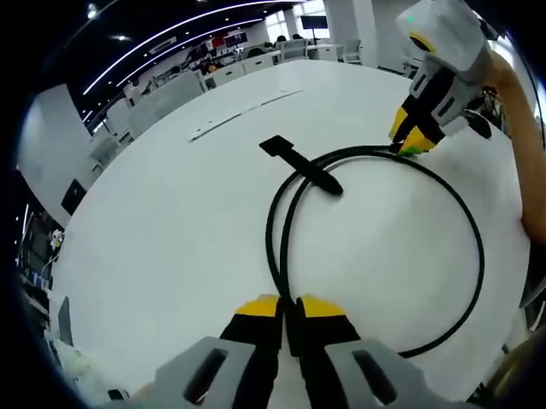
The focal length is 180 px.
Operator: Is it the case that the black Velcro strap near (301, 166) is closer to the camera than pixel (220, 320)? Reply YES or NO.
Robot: NO.
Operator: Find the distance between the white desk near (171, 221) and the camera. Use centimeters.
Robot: 19 cm.
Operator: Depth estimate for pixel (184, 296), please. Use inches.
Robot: 5 in.
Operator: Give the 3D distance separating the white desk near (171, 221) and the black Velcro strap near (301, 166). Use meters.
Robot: 0.17 m.
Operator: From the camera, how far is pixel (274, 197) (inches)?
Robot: 7 in.
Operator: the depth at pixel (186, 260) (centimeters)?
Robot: 16 cm.
